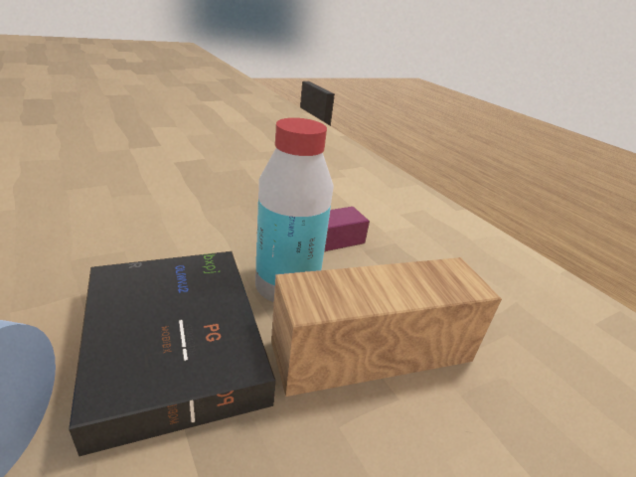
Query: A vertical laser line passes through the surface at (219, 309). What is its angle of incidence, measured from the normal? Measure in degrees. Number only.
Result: 0
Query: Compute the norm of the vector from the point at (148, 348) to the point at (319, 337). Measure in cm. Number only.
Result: 9
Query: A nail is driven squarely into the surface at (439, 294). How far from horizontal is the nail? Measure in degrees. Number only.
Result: 90
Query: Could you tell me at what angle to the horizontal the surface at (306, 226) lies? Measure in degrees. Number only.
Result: 90
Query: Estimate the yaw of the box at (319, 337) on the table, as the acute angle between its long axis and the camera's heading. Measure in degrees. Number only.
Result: 69
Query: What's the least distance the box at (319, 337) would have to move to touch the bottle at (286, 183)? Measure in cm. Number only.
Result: 3
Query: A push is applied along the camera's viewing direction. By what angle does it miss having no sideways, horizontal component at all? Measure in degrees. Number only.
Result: 58
